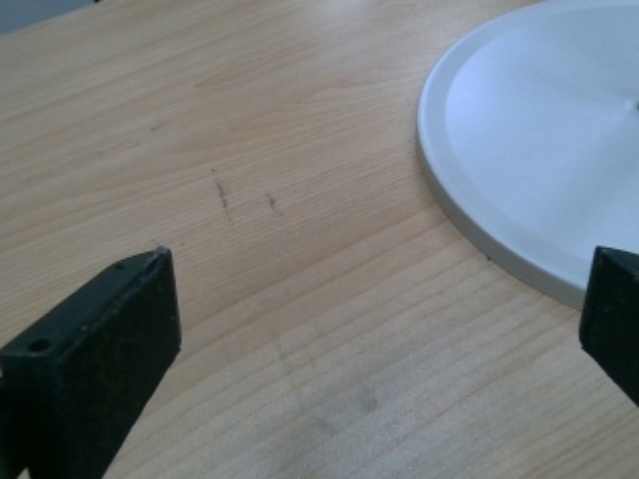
- Of the spot at pixel (524, 204) and the spot at pixel (84, 296), which has the smaller depth? Answer in a sentence.
- The spot at pixel (84, 296) is the nearer one.
- How much distance separates the camera from the spot at pixel (312, 374)? Tell me briefly.
- Maybe 154 mm.
- Which has more distance from the camera: the spot at pixel (124, 390) or the spot at pixel (190, 390)? Answer in a sentence.
- The spot at pixel (190, 390), it's more distant.
- Camera distance of the spot at pixel (470, 334)? Answer in a sentence.
- Its depth is about 152 mm.
